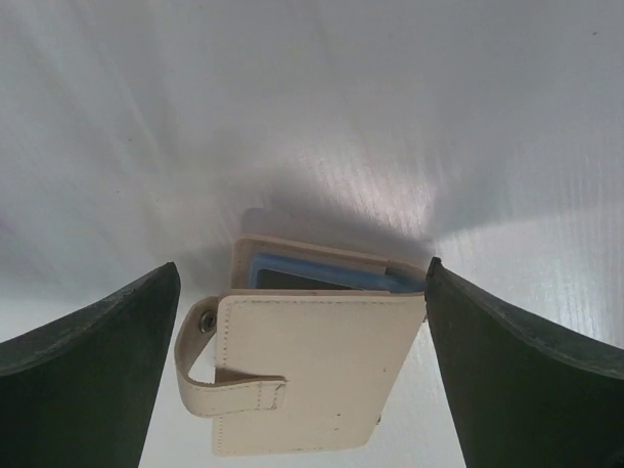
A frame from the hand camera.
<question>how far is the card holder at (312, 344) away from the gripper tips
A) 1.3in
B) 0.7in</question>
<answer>A</answer>
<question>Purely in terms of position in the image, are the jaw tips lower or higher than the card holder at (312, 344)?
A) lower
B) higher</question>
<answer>B</answer>
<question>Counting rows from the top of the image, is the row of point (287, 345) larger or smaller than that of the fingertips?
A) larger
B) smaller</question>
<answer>A</answer>
